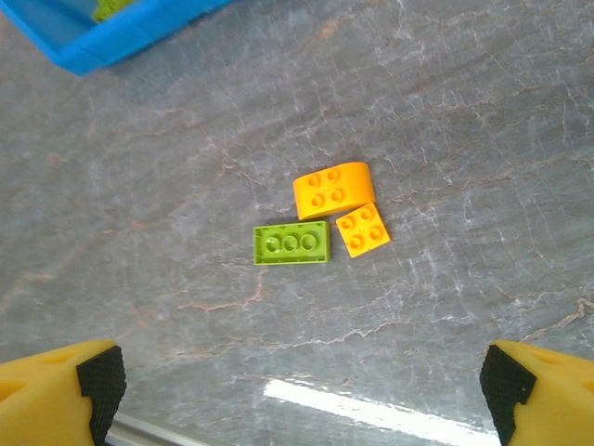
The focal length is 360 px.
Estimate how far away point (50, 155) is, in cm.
46.1
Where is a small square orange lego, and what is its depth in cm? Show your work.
Location: (362, 228)
Opposite edges: (354, 211), (371, 249)
Size in pixels = √((371 - 354)² + (249 - 211)²) = 42 px
True size ≈ 3.1 cm
Distance from the camera = focal length × true size / size in pixels = 360 × 3.1 / 42 = 26.6 cm
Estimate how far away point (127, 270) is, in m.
0.38
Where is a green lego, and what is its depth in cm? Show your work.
Location: (291, 243)
Opposite edges: (290, 224), (292, 263)
Size in pixels = √((292 - 290)² + (263 - 224)²) = 39 px
True size ≈ 3.2 cm
Distance from the camera = focal length × true size / size in pixels = 360 × 3.2 / 39 = 29.5 cm
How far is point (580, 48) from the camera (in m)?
0.23
